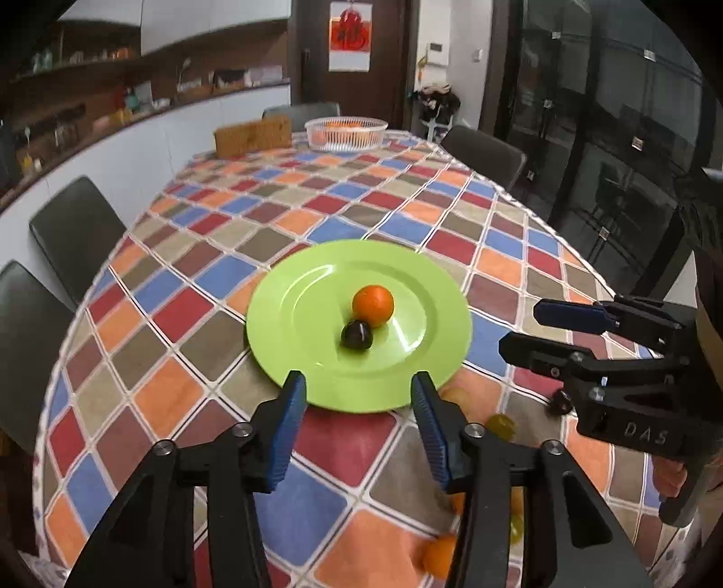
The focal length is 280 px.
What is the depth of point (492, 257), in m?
0.37
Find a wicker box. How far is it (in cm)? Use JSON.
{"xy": [269, 133], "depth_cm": 72.0}
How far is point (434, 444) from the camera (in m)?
0.08
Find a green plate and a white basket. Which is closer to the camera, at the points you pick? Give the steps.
Green plate: at (299, 311), depth: about 27.7 cm
White basket: at (335, 133), depth: about 68.1 cm
Depths: 27.7 < 68.1
Answer: green plate
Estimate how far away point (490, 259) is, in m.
0.36
